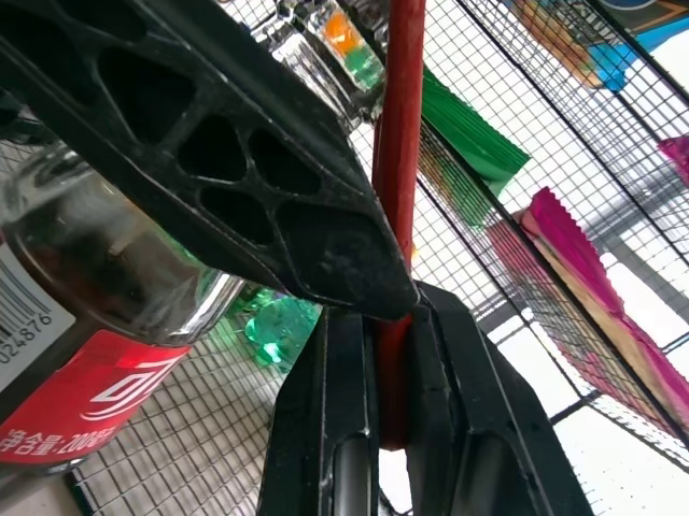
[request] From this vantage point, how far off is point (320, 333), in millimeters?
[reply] 72 mm or so.
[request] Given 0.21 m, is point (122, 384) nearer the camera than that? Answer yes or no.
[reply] yes
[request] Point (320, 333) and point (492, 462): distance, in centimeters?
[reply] About 3.2 cm, straight-line.
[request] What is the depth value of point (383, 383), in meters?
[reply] Somewhere near 0.072 m.
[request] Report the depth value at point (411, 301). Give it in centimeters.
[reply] The camera is 7.1 cm from point (411, 301).
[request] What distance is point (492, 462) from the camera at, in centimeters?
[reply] About 5.8 cm from the camera.
